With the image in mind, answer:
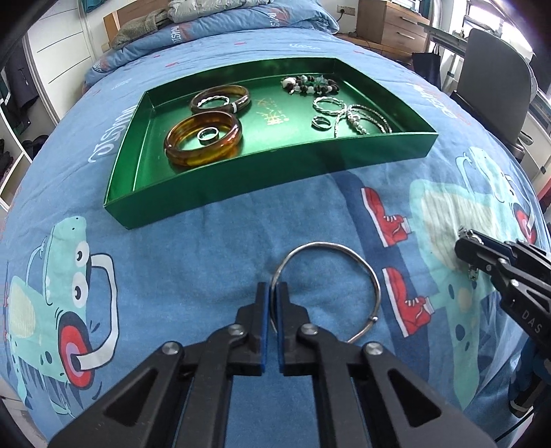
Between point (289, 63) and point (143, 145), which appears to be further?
point (289, 63)

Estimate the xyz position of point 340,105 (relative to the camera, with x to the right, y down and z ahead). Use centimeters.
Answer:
(8.3, -15.4, 21.4)

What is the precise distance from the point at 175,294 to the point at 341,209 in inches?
5.04

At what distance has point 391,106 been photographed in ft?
0.637

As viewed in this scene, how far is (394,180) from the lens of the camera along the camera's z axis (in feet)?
0.515

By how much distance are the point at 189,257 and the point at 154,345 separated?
2.62 inches

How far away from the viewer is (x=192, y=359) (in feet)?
0.208

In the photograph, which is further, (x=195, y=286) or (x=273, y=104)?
(x=273, y=104)

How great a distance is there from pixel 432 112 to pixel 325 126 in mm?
236

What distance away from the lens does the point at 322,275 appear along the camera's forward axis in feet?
0.414

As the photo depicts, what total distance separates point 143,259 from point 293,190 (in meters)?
0.123

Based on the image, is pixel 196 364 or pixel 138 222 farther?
pixel 138 222

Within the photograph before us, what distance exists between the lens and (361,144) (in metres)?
0.141

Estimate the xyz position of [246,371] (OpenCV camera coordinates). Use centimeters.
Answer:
(-1.0, 5.0, 6.4)

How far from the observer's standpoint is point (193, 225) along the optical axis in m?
0.144

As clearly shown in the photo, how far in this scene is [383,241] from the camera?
134mm

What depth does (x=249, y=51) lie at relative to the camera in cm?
40.0

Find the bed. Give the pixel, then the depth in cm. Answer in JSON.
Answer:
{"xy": [214, 224], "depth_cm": 14.3}
